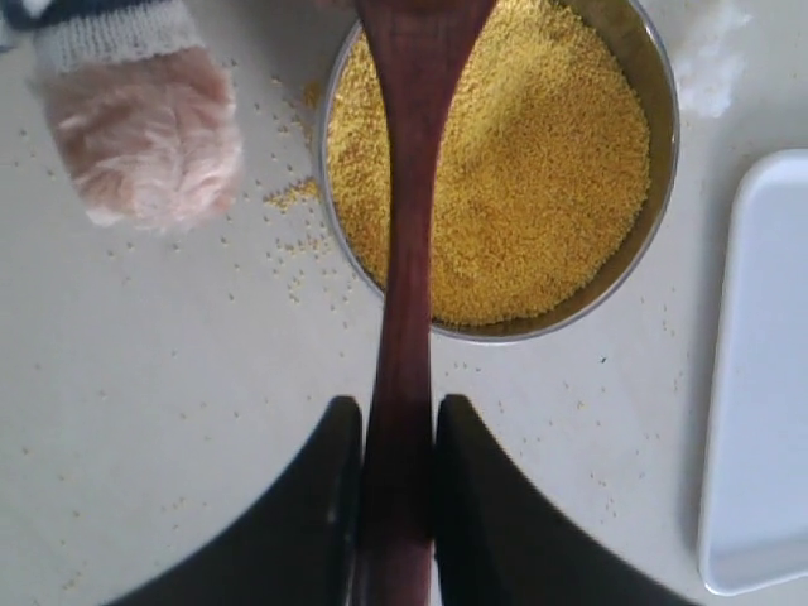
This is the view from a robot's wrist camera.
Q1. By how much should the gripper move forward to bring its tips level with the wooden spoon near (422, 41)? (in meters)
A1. 0.012 meters

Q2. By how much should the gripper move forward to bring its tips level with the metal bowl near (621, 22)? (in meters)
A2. 0.149 meters

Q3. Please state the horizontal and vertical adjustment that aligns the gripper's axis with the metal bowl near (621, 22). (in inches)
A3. Right 3.3 inches; up 3.1 inches

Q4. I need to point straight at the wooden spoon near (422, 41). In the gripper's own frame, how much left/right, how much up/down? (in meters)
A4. Right 0.004 meters; up 0.072 meters

